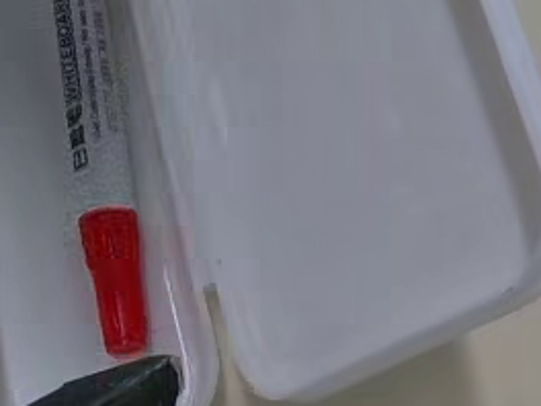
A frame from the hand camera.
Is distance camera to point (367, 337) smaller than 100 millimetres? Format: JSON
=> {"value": false}
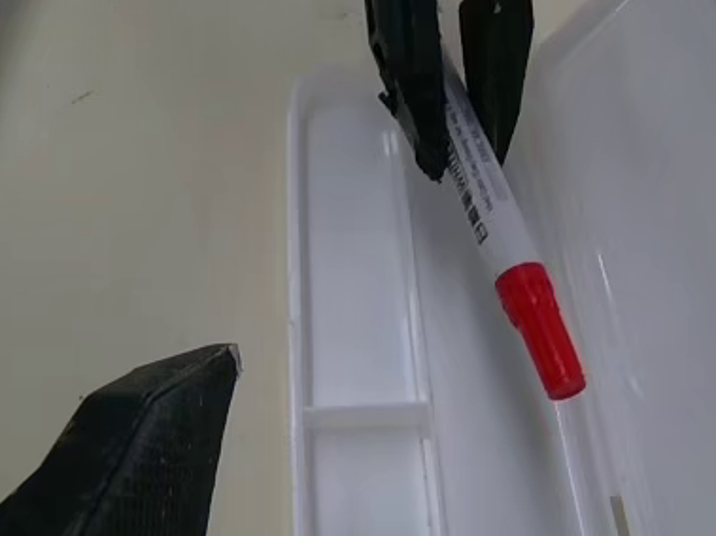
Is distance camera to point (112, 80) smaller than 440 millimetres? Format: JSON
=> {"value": true}
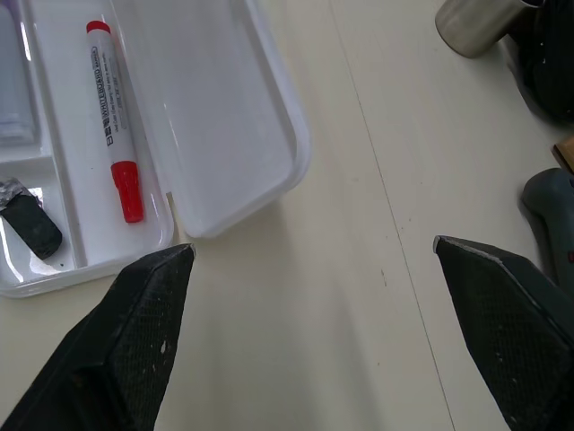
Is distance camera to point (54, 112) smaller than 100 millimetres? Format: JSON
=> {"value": false}
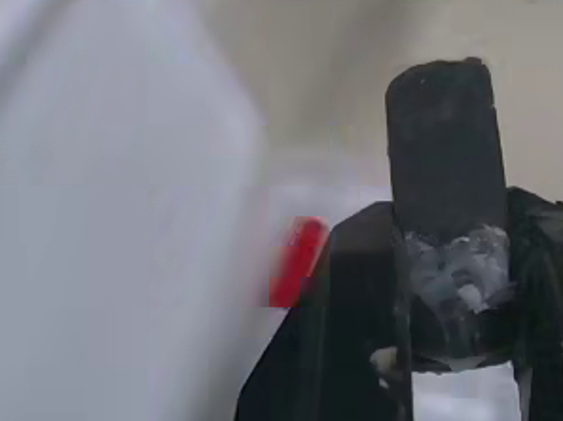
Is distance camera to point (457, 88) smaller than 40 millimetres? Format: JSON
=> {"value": false}
